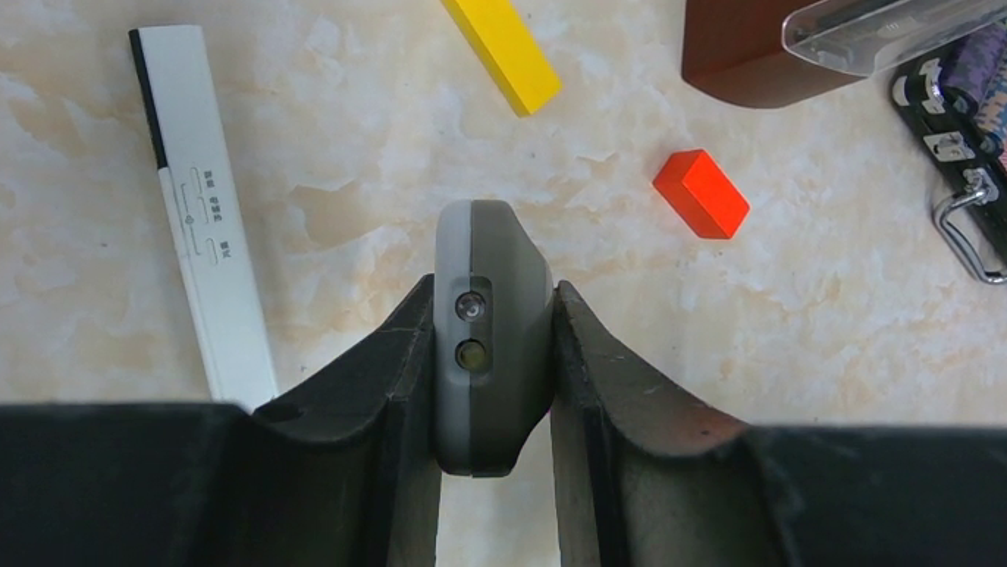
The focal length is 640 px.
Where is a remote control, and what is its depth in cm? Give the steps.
Pixel: (492, 251)
Edges: (493, 200), (493, 476)
Apparent size = 476 − 200 = 276 px
Physical size ≈ 4.7 cm
Distance from the camera = focal length × physical size / apparent size = 640 × 4.7 / 276 = 10.9 cm
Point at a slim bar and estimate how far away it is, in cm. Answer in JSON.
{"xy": [209, 244], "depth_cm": 23.7}
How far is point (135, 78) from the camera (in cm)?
25.2
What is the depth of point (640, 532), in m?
0.06
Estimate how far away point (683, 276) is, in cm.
38.0
